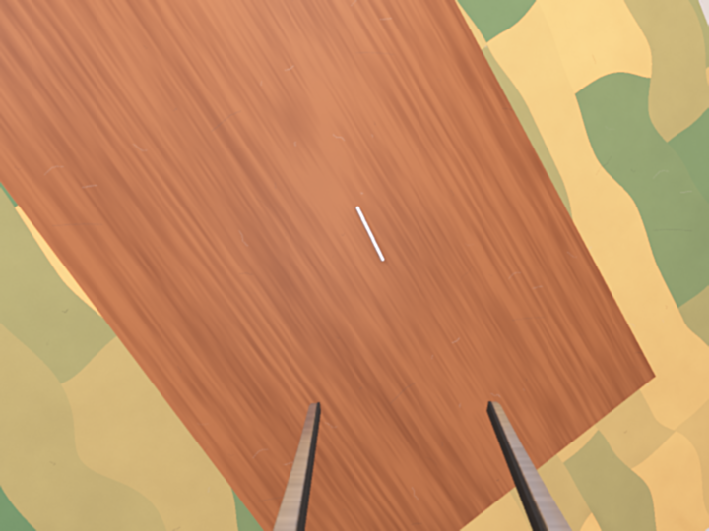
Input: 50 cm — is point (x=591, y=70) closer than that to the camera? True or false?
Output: true
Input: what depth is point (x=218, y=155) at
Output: roughly 23.5 cm
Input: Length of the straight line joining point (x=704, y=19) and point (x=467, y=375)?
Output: roughly 36.0 cm
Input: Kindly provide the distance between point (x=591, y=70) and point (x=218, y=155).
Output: roughly 29.7 cm
